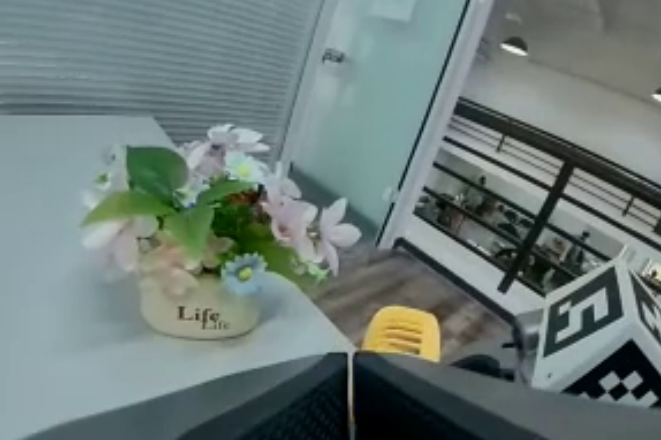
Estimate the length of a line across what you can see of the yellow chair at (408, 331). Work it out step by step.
Physical size ≈ 4.6 cm
Edges: (367, 325), (440, 336)
Size in pixels = √((440 − 367)² + (336 − 325)²) = 74 px
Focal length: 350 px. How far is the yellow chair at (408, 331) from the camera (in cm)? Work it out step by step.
Depth = focal length × physical size / size in pixels = 350 × 4.6 / 74 = 21.8 cm
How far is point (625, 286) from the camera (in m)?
0.149
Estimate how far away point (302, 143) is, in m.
2.431
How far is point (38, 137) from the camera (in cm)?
54.5
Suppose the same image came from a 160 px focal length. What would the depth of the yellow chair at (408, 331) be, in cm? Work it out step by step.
Depth = focal length × physical size / size in pixels = 160 × 4.6 / 74 = 9.9 cm
